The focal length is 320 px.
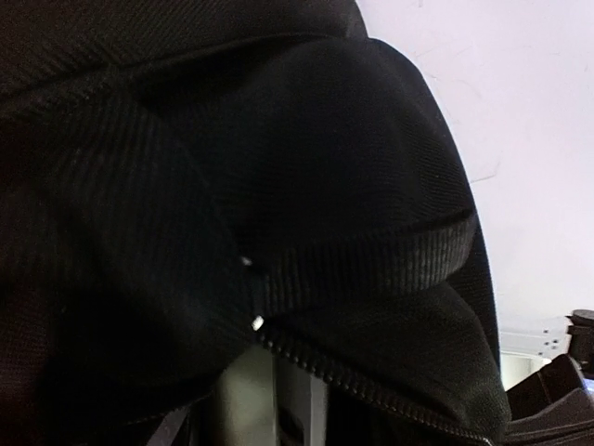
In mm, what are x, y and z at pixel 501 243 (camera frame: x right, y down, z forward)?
(425, 53, 533)

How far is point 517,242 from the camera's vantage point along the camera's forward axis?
513 mm

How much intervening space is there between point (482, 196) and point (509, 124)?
146mm

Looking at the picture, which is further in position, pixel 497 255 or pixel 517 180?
pixel 497 255

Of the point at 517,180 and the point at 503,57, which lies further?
the point at 517,180

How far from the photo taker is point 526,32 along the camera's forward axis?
33.4cm

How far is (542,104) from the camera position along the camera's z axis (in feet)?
1.231

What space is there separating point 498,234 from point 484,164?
0.151 meters

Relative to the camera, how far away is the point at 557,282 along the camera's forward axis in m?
0.493

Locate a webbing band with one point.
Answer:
[371, 265]

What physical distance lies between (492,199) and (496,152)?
0.091 metres

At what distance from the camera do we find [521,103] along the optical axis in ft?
1.299

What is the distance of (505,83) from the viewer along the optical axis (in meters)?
0.395

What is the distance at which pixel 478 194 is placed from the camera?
1.676ft

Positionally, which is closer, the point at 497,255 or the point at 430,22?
the point at 430,22

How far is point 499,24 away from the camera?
1.152 ft

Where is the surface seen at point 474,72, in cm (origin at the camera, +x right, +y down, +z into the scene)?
(29.9, -23.2, 41.3)
